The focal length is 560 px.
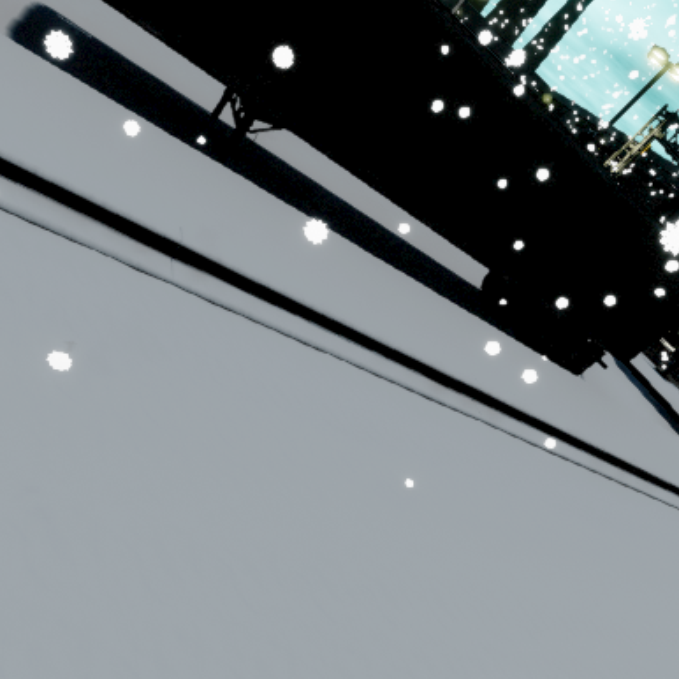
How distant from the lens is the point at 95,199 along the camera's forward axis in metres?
5.08

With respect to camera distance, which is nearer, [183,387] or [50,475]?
[50,475]

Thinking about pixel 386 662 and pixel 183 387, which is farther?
pixel 183 387

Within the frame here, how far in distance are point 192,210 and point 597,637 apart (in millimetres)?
6354

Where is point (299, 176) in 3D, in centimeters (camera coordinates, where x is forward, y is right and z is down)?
(1246, -92, -363)

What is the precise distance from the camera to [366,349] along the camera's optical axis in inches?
288

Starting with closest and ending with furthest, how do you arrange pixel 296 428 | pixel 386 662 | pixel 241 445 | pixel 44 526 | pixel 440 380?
pixel 44 526 → pixel 386 662 → pixel 241 445 → pixel 296 428 → pixel 440 380

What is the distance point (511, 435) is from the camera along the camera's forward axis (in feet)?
28.9

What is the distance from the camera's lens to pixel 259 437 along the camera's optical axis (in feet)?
15.4

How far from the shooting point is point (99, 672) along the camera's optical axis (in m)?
2.63

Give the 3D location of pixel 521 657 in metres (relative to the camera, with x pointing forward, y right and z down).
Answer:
(5.01, 1.54, 2.72)

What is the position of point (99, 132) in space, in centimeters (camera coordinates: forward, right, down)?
(621, -276, -237)

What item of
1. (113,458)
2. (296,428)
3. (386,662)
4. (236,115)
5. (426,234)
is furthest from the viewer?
(426,234)

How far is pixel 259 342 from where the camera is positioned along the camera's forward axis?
19.1ft

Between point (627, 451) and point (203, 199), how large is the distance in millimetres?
9774

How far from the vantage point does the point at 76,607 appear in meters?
2.76

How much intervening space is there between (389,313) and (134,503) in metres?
5.47

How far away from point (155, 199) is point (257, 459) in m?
3.17

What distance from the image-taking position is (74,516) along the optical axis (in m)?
3.09

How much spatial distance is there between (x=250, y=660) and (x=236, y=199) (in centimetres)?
578

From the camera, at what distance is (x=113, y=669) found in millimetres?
2683

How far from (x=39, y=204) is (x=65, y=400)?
7.19ft

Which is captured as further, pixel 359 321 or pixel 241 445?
pixel 359 321
